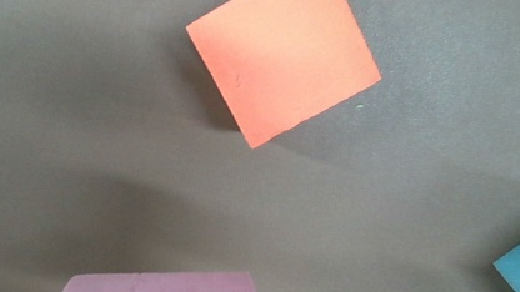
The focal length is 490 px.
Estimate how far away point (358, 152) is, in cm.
26.3
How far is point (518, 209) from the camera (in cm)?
26.2
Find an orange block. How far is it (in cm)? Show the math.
Pixel: (284, 53)
Edges: (218, 85), (352, 12)
Apparent size = sqrt((352 - 218)^2 + (85 - 12)^2) = 153 px
Real size: about 6.0 cm
Distance from the camera = focal length * real size / apparent size = 490 * 6.0 / 153 = 19.2 cm
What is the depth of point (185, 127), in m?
0.268
